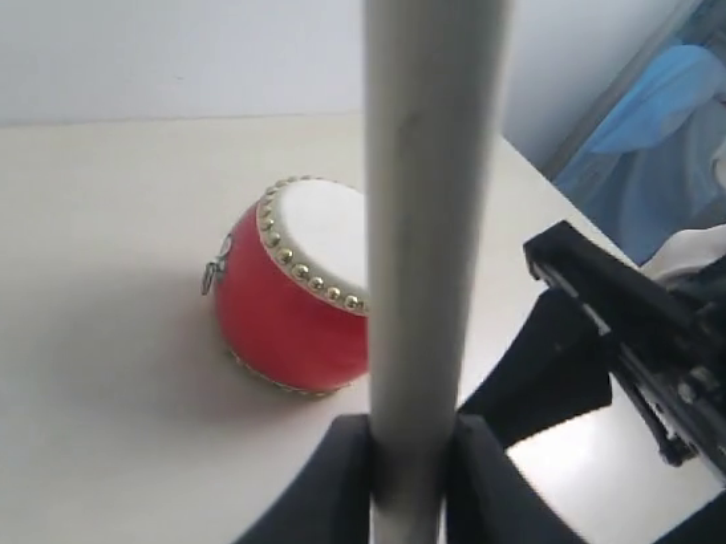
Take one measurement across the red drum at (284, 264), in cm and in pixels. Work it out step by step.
Real span ≈ 13.7 cm
Opposite edges: (281, 180), (289, 388)
Span in pixels = √((289 - 281)² + (388 - 180)²) = 208 px
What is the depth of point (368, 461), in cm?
10.4
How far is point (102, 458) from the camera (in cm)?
35.5
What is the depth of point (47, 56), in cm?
47.0
